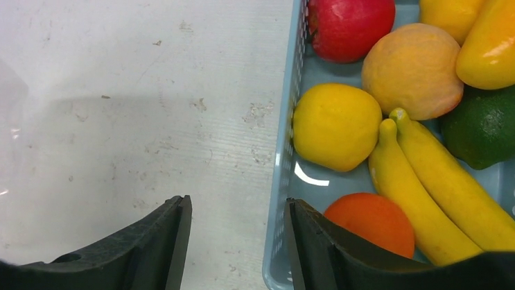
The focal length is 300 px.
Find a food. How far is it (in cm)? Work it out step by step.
Pixel: (412, 82)
Edges: (407, 25), (415, 119)
Apparent size = √((415 − 407)² + (119 − 25)²) = 94 px
Actual size ≈ 7.5 cm
Distance from the camera = focal length × actual size / apparent size = 300 × 7.5 / 94 = 23.9 cm
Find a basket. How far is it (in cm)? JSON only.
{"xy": [304, 180], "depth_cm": 31.3}
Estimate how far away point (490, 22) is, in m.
0.20
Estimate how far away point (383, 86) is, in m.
0.25
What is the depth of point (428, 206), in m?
0.25
